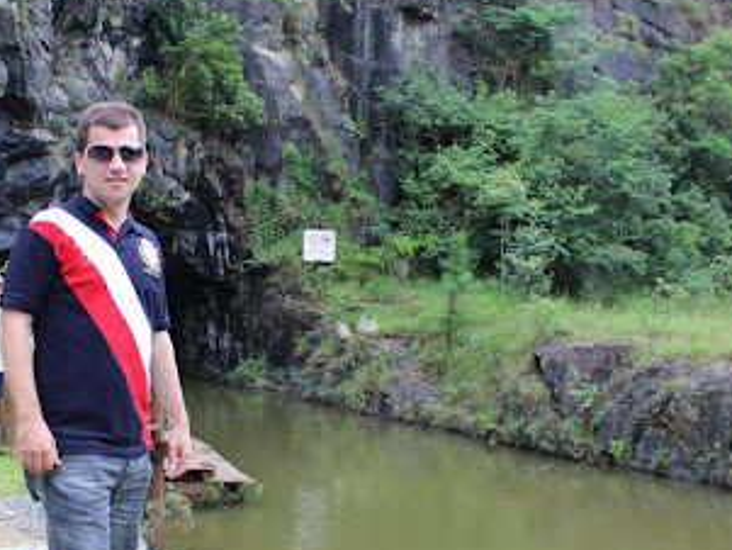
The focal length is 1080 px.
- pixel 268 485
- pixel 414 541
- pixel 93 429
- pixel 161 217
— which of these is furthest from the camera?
pixel 161 217

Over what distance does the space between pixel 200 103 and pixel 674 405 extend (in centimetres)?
1382

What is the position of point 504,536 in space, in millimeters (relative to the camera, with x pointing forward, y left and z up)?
(12548, -1624, -3068)

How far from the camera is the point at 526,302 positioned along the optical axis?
23.8m

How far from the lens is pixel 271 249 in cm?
2715

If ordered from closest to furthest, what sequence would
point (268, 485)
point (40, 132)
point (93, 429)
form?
point (93, 429) < point (268, 485) < point (40, 132)

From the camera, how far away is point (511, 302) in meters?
24.1

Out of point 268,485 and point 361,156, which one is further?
point 361,156

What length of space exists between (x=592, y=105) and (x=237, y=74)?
30.4ft

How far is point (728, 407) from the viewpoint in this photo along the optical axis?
16.7m

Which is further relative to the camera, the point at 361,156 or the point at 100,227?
the point at 361,156

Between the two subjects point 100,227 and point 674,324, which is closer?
point 100,227

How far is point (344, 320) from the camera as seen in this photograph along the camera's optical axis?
82.9ft

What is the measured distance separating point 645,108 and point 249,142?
11.6 metres

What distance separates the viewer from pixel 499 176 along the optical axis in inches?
1054

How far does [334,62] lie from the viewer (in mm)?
29965

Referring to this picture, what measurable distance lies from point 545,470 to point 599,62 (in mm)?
18721

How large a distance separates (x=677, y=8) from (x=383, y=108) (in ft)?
40.9

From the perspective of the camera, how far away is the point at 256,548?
1088 centimetres

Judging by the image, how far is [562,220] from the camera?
88.6 ft

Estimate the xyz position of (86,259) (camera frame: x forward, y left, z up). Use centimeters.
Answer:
(318, 83, 5)

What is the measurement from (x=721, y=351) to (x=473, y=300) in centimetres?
683

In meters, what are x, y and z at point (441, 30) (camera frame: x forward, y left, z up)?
(31.38, -2.15, 6.99)
